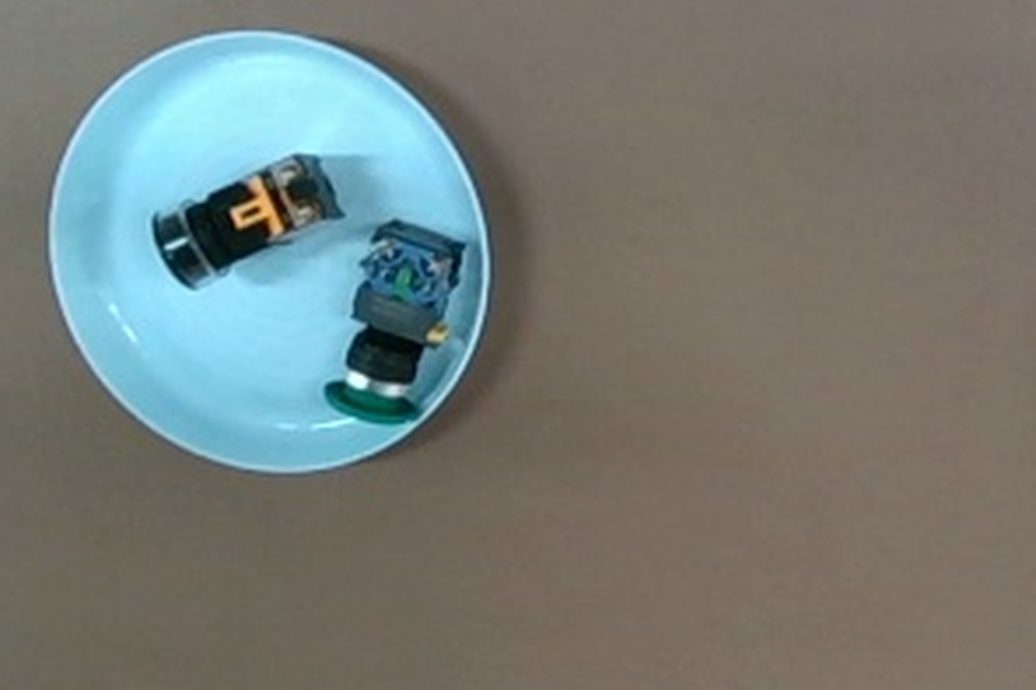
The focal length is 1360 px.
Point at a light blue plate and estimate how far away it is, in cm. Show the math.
Position in the image: (225, 362)
Endpoints: (50, 252), (488, 252)
Size in the image = 488 - 50 = 438 px
True size: about 18.4 cm
Distance = focal length * true size / size in the image = 1360 * 18.4 / 438 = 57.1 cm
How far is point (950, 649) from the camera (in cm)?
59.0
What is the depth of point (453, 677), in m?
0.61
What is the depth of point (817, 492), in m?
0.58
